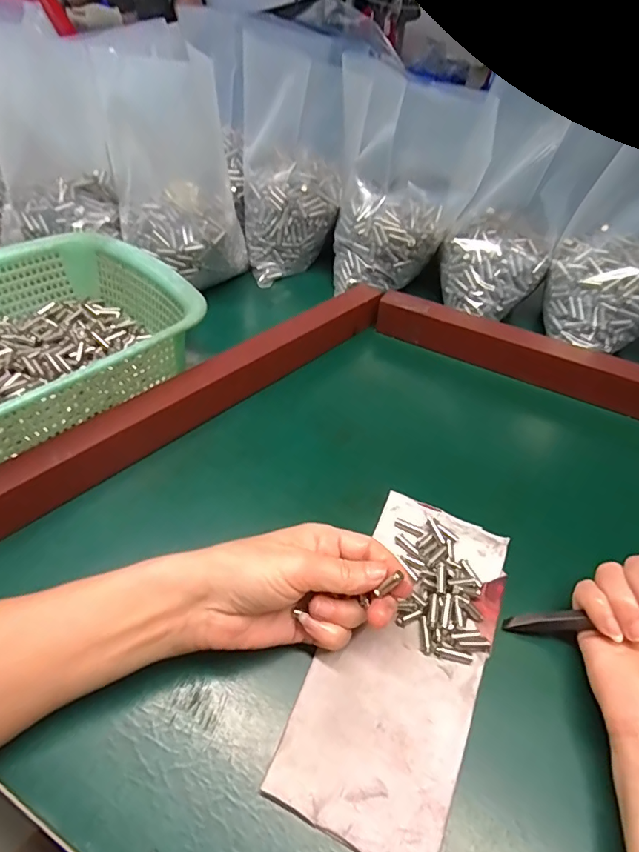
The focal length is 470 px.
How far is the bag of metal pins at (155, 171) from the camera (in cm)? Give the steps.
Edge pixels: (146, 20), (199, 290)
Physical span ≈ 27.3 cm
Apparent span = √((199 − 146)² + (290 − 20)²) = 275 px
Distance from the camera = focal length × physical span ÷ apparent span = 470 × 27.3 ÷ 275 = 46.7 cm
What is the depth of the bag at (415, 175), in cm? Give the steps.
Edge pixels: (350, 53), (338, 295)
Physical span ≈ 24.7 cm
Apparent span = √((350 − 338)² + (295 − 53)²) = 242 px
Distance from the camera = focal length × physical span ÷ apparent span = 470 × 24.7 ÷ 242 = 48.0 cm
